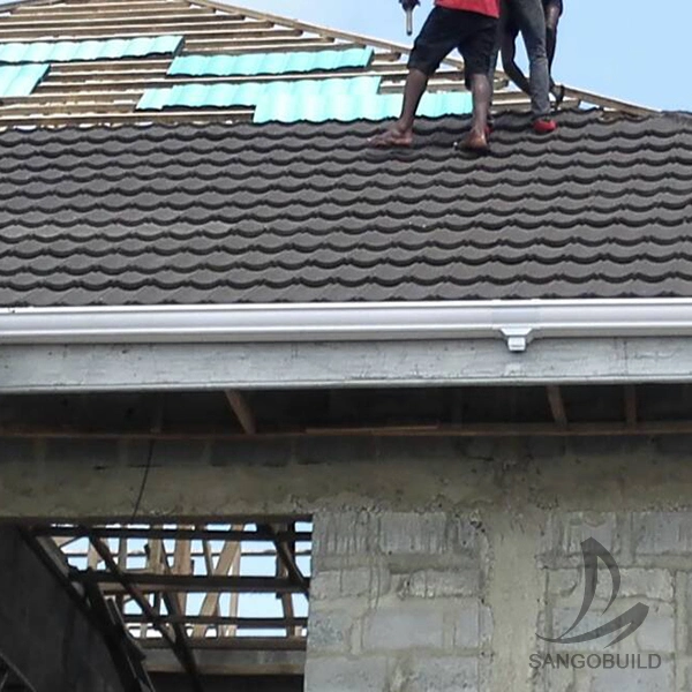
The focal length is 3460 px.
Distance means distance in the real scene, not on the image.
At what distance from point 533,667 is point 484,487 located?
38.2 inches

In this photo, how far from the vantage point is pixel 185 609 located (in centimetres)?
2502

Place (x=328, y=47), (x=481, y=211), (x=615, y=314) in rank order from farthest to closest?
(x=328, y=47), (x=481, y=211), (x=615, y=314)

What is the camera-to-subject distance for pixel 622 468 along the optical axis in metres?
13.9

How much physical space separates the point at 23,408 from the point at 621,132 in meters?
4.62

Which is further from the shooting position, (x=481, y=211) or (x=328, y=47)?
(x=328, y=47)

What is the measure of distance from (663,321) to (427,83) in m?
7.11

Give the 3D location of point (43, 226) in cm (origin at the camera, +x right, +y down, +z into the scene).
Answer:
(-144, -57, 1645)

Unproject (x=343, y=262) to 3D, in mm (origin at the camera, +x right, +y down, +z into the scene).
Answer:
(-12, -356, 14703)

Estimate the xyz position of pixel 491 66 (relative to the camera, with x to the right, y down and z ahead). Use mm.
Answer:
(803, -1539, 19016)

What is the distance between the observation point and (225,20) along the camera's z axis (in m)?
23.4

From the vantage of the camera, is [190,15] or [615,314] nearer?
[615,314]

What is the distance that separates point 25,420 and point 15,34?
919cm

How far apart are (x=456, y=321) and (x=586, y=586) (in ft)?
4.21

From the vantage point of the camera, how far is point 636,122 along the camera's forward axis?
1834 cm

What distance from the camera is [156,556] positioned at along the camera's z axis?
25094 millimetres

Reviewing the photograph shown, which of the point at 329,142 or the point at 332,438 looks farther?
the point at 329,142

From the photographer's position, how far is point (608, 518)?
45.1ft

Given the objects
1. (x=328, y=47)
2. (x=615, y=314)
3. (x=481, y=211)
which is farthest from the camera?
(x=328, y=47)

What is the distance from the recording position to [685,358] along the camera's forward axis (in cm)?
1280

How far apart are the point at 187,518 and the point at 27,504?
2.29 ft

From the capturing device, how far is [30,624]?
1994cm

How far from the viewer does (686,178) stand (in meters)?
16.4
